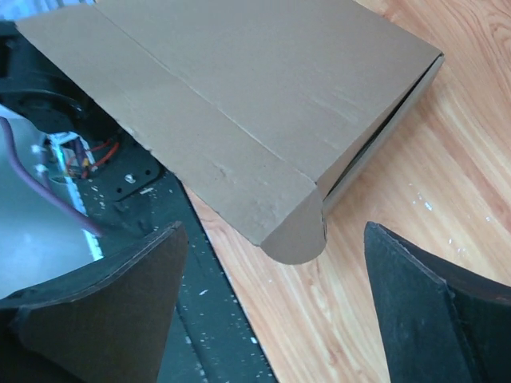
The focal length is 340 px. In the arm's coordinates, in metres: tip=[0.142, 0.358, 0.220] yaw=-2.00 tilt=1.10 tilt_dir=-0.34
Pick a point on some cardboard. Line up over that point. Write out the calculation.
Cardboard: at (263, 89)
Where the gripper would land: (287, 242)
Gap right in the picture ≈ -0.020 m
Gap up in the picture ≈ 0.117 m
Picture right, in the arm's axes = (cos(yaw), sin(yaw)) = (cos(-2.00), sin(-2.00)) = (-0.416, -0.909)
Picture up, in the arm's axes = (-sin(yaw), cos(yaw)) = (0.909, -0.416)
Move = gap right × picture right + gap up × picture up = -0.020 × (-0.416, -0.909) + 0.117 × (0.909, -0.416) = (0.115, -0.030) m
New position = tip + move = (0.142, 0.358) + (0.115, -0.030) = (0.257, 0.328) m
Length of the move = √(0.115² + (-0.030)²) = 0.119 m
Already lined up (within 0.02 m)? 0.119 ≥ 0.02, so no
